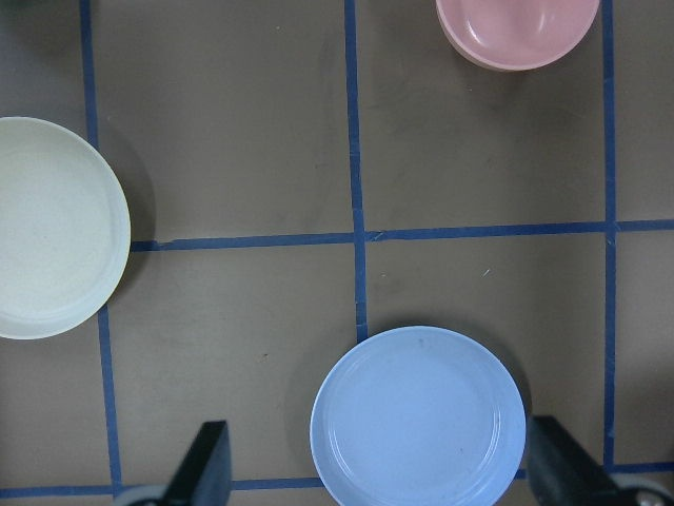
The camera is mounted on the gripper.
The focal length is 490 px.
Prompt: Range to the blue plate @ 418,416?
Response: 474 mm

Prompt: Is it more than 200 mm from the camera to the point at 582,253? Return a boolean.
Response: true

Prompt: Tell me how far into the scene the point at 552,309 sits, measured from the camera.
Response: 470 mm

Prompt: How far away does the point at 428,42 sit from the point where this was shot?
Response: 452 mm

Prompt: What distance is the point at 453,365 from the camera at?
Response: 470 mm

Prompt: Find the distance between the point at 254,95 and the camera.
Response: 455 mm

